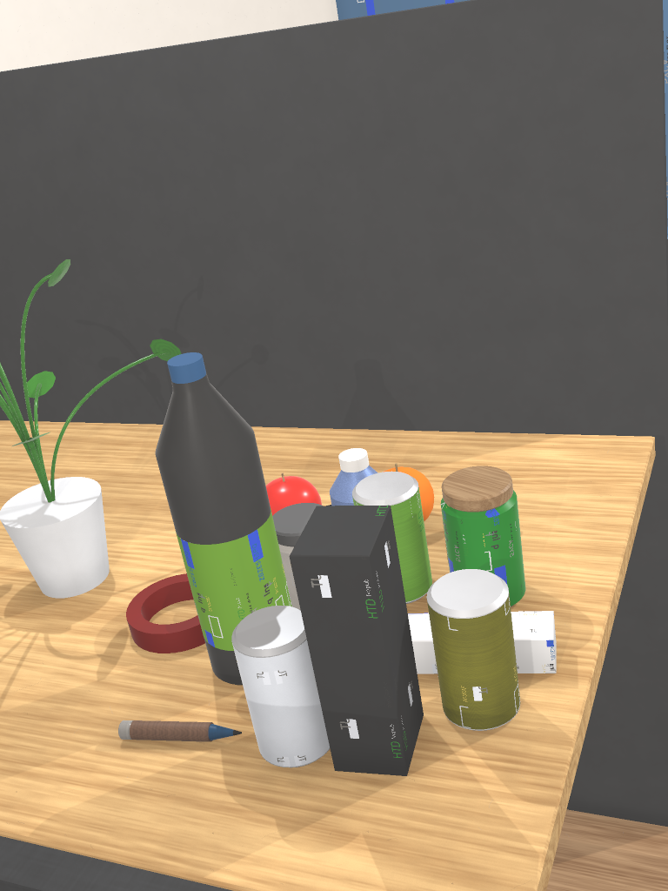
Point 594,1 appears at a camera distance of 113.3 centimeters.
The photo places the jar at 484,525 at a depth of 94.1 centimeters.
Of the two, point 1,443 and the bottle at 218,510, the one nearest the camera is the bottle at 218,510.
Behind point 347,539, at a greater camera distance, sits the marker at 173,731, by 14.0 centimeters.
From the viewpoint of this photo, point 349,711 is 79.8 centimeters away.
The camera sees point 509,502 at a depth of 95.0 centimeters.
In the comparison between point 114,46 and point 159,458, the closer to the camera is point 159,458.
